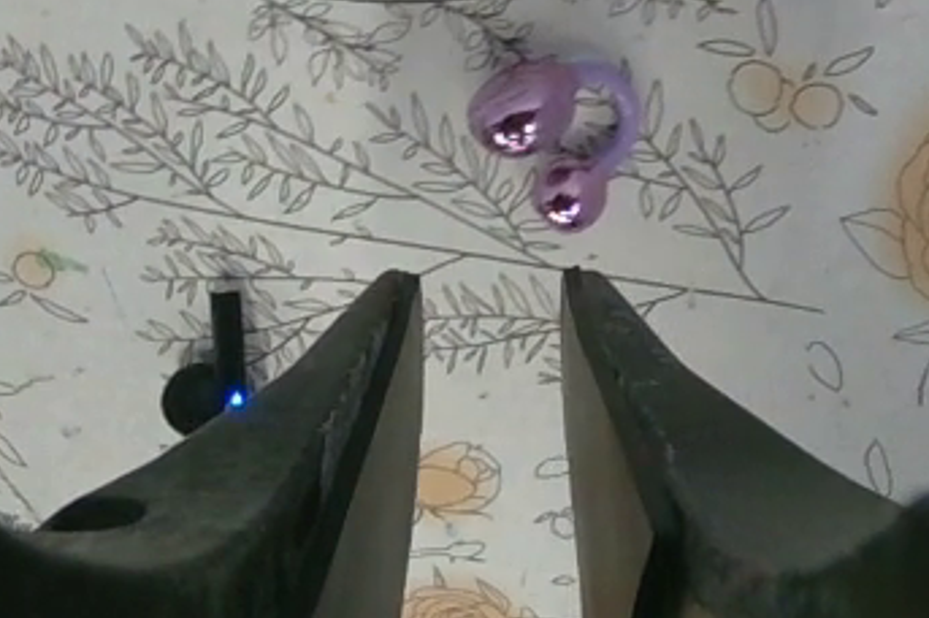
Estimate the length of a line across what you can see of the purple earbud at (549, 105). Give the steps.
Actual size ≈ 2.5 cm
Endpoints: (515, 65), (610, 177)
Size in pixels = sqrt((610 - 515)^2 + (177 - 65)^2) = 147 px
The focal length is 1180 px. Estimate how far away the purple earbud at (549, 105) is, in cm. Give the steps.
Distance from the camera = focal length * actual size / size in pixels = 1180 * 2.5 / 147 = 20.1 cm
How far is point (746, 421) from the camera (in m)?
0.096
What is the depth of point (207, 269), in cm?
22.2
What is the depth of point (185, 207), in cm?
21.7
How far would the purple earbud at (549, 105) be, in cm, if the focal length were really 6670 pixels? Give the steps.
Distance from the camera = focal length * actual size / size in pixels = 6670 * 2.5 / 147 = 113.4 cm
